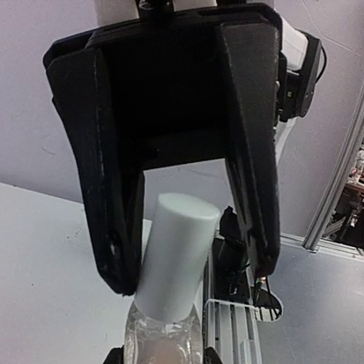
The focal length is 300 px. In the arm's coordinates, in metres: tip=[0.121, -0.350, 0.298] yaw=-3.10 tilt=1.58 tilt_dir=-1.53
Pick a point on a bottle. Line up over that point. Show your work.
Bottle: pixel (161, 362)
Going straight down, the gripper lands at: (166, 358)
Error right in the picture ≈ -0.006 m
Error up in the picture ≈ -0.018 m
Picture right, in the arm's axes = (cos(yaw), sin(yaw)) = (cos(-3.10), sin(-3.10)) = (-0.999, -0.042)
Picture up, in the arm's axes = (-sin(yaw), cos(yaw)) = (0.042, -0.999)
Move = error right × picture right + error up × picture up = -0.006 × (-0.999, -0.042) + (-0.018) × (0.042, -0.999) = (0.005, 0.018) m
New position = tip + move = (0.121, -0.350) + (0.005, 0.018) = (0.126, -0.332) m
Distance to move = √(0.005² + 0.018²) = 0.019 m
Already lined up (within 0.02 m)? 0.019 < 0.02, so yes
